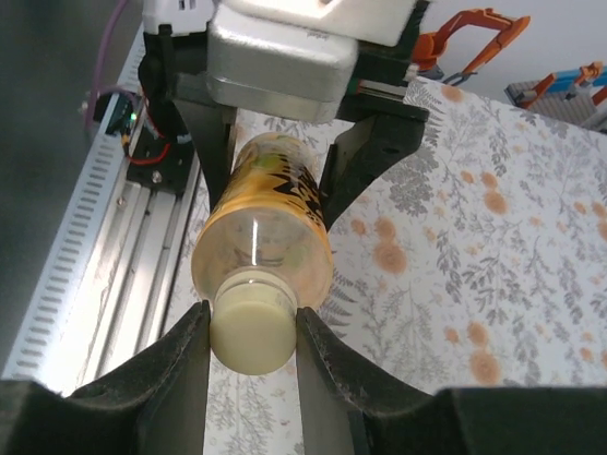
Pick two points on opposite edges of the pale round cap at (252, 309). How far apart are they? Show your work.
Real span ≈ 3.6 cm
Edges: (251, 374), (254, 270)
Apparent span = sqrt((254 - 251)^2 + (374 - 270)^2) = 104 px
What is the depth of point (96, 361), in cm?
41.4
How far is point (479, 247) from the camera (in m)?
0.592
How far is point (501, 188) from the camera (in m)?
0.654
